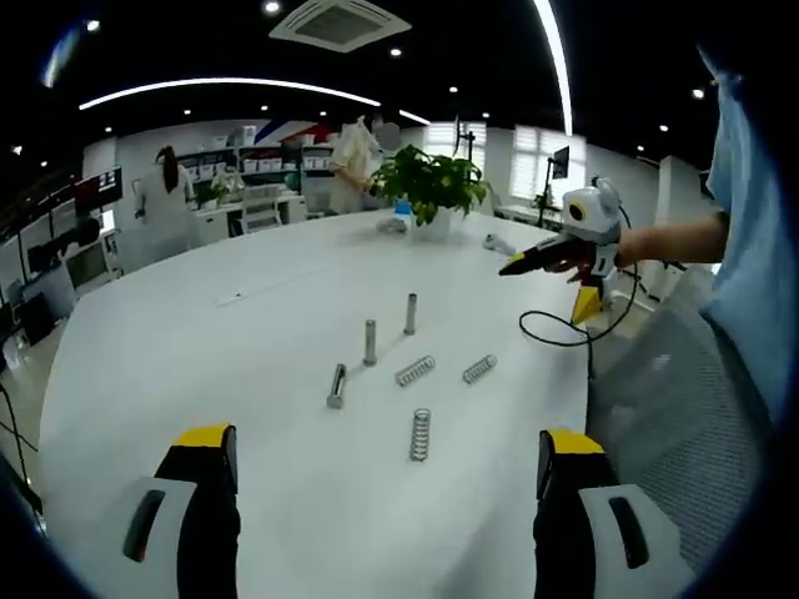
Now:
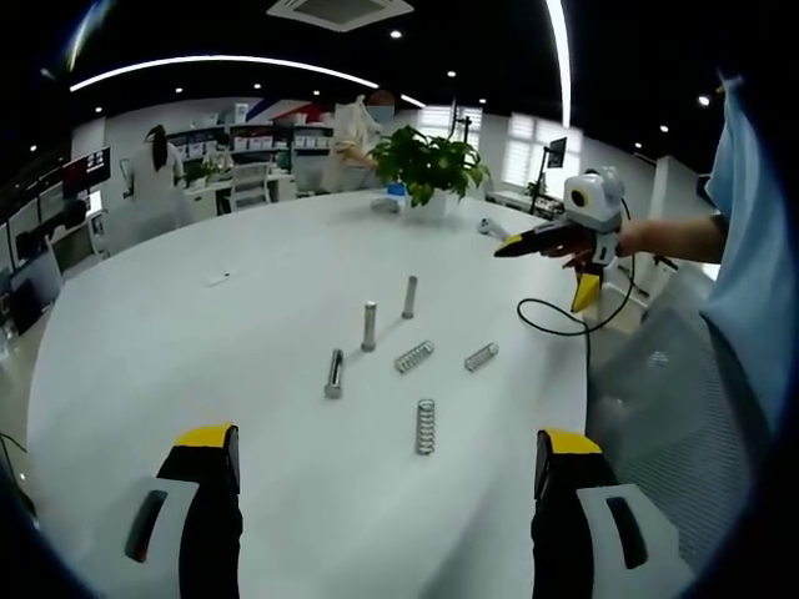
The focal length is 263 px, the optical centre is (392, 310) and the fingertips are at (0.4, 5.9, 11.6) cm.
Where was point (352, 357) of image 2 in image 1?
[354, 371]
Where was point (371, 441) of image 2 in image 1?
[369, 447]
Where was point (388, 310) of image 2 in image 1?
[390, 326]
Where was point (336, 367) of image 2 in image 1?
[338, 380]
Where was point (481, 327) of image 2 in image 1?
[482, 341]
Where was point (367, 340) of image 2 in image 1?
[368, 355]
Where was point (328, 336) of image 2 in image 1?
[332, 352]
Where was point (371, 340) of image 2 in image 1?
[372, 355]
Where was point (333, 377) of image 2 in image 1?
[335, 389]
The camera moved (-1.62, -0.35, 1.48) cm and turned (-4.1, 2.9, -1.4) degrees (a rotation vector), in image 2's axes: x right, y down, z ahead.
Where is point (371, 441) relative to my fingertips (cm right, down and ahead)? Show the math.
In image 1: (369, 447)
Lens distortion: small
With the camera's turn undone = (369, 447) rotated by (4.1, -2.9, 1.4) degrees = (353, 424)
Shift in x = 353 - 371 = -18 px
Pixels from centre = 353 - 392 = -39 px
Depth = (focal length * move right - pixels from centre * move ahead) / shift = (263 * (-1.62) - (-39) * 1.48) / (-18) = (-426.06 - (-57.72)) / (-18) = -368.34 / (-18) = 20.5 cm
Right of the camera ≈ -1.8 cm
Down from the camera ≈ 11.3 cm
From the fingertips = (right, down, depth) - fingertips = (-1.8, 11.3, 20.5) - (0.4, 5.9, 11.6) = (-2.2, 5.4, 8.9) cm
Between the fingers? no
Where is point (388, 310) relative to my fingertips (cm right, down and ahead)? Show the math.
In image 1: (390, 326)
Lens distortion: too large to triangulate
Depth ≈ 36.9 cm
Right of the camera = (x - centre x) * depth / focal length = (388 - 392) * 36.9 / 263 = -0.6 cm
Down from the camera = (y - centre y) * depth / focal length = (310 - 310) * 36.9 / 263 = 0.0 cm
From the fingertips = (right, down, depth) - fingertips = (-0.6, 0.0, 36.9) - (0.4, 5.9, 11.6) = (-1.0, -5.9, 25.3) cm
Between the fingers? no
